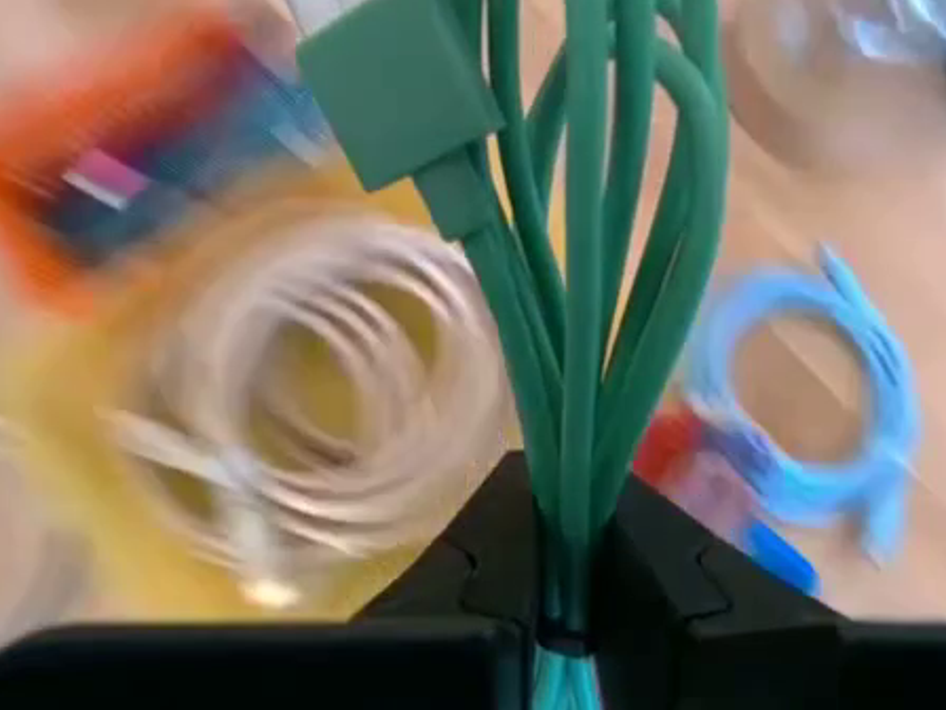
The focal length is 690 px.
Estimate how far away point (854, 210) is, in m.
0.44
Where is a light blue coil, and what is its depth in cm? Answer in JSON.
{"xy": [809, 493], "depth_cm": 36.1}
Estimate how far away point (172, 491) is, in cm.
31.4
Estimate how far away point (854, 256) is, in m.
0.43
